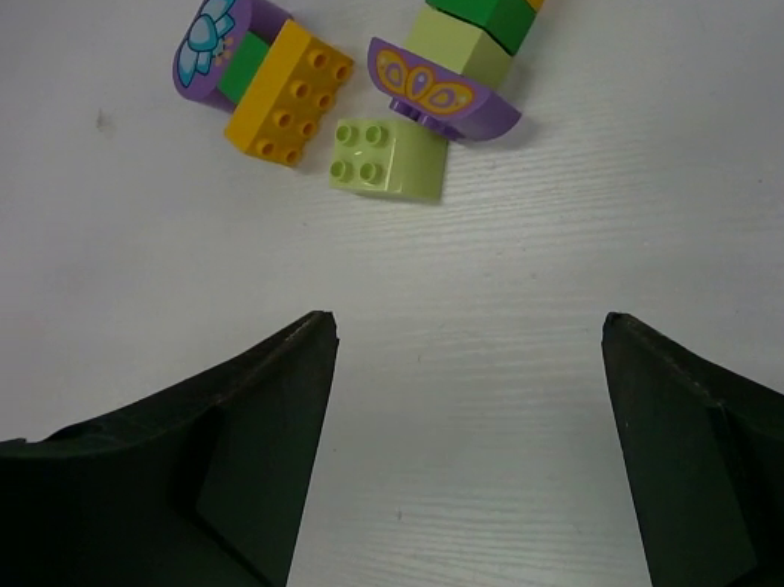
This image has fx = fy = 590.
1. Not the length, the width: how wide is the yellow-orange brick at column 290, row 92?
Approximately 0.035m.
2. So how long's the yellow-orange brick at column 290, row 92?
It's about 0.060m long.
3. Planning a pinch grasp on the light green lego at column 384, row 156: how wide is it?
I'd estimate 0.032m.
